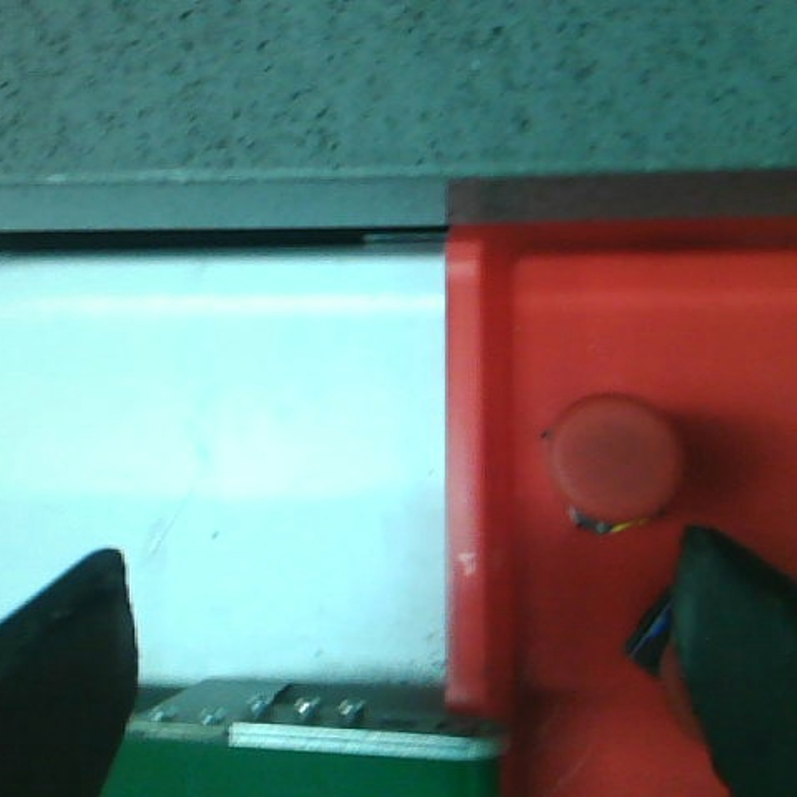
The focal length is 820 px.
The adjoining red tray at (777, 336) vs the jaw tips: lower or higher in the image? higher
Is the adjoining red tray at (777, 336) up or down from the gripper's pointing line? down
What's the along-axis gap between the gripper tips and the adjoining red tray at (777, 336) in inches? 7.5 inches
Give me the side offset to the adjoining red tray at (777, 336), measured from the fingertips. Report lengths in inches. 5.4 inches to the right
